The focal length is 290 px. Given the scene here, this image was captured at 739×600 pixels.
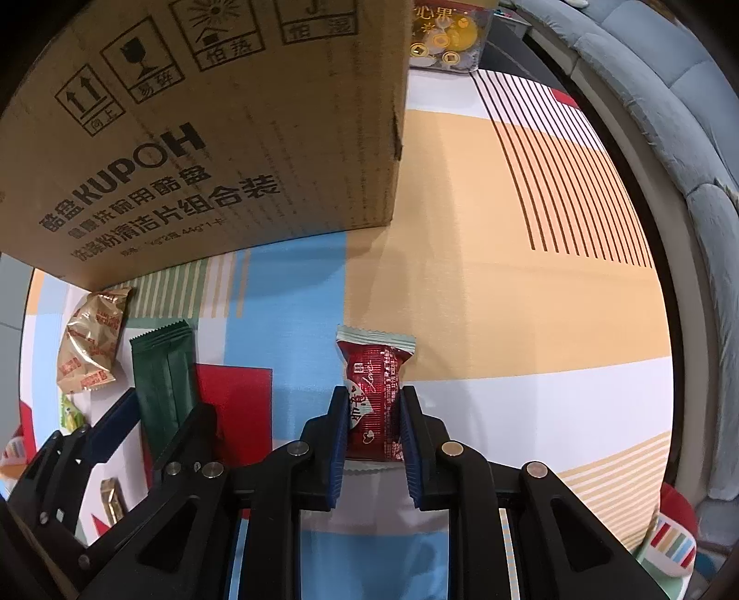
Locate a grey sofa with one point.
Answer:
(670, 93)

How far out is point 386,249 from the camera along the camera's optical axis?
0.145 meters

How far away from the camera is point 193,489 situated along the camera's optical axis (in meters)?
0.051

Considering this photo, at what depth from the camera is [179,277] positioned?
14.5 cm

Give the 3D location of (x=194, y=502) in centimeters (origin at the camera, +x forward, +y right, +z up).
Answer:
(4.9, -4.4, -4.6)

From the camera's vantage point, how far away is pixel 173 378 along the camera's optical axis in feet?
0.404

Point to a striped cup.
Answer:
(670, 545)

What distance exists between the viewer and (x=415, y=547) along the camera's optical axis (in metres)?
0.111

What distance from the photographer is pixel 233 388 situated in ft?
0.430

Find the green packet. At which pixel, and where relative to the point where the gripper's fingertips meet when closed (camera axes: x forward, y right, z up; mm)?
(162, 374), offset (-6, -117, 5)

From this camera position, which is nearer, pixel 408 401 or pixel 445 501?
pixel 445 501

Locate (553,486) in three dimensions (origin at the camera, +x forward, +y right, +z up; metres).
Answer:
(0.052, 0.046, -0.043)

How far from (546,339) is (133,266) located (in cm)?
24.4

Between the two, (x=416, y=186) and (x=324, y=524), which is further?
(x=416, y=186)

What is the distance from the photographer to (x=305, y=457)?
0.070m

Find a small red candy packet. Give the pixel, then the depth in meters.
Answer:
(374, 365), 0.112 meters

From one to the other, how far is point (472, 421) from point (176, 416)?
15.3 cm

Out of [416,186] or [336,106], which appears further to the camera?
[416,186]

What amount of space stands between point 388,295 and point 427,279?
2.2 centimetres

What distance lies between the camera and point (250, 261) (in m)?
0.145

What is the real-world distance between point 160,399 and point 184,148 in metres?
0.127
